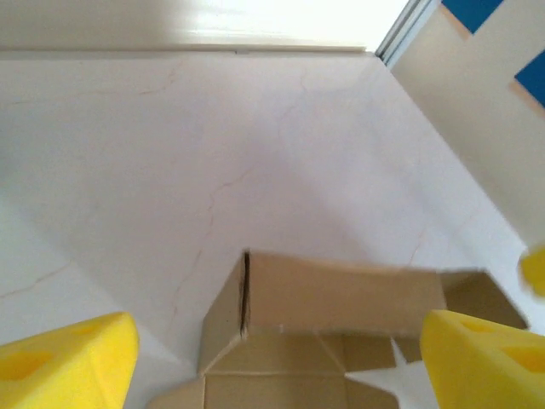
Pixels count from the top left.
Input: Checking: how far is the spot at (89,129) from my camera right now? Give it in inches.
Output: It's roughly 15.2 in from the lens.
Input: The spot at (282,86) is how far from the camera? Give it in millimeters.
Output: Somewhere near 549 mm.
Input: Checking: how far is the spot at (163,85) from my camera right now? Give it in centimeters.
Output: Approximately 46.1 cm.
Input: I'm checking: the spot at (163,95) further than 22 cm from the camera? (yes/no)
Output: Yes
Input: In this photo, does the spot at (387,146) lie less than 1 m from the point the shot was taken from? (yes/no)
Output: Yes
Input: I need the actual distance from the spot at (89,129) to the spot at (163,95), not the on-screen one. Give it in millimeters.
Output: Somewhere around 112 mm.
